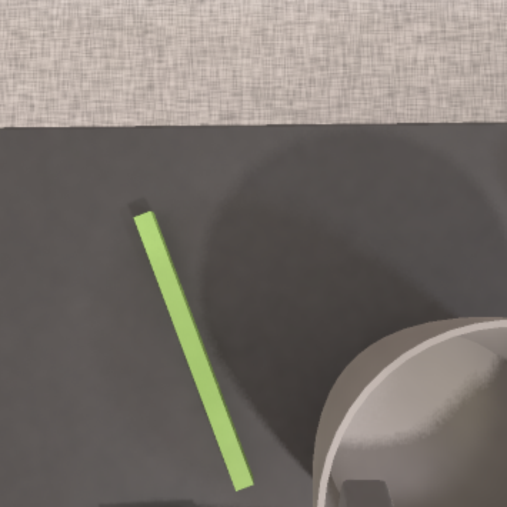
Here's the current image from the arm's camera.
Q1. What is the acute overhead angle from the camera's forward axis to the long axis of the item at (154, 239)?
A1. 22 deg

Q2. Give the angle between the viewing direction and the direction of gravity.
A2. 2 deg

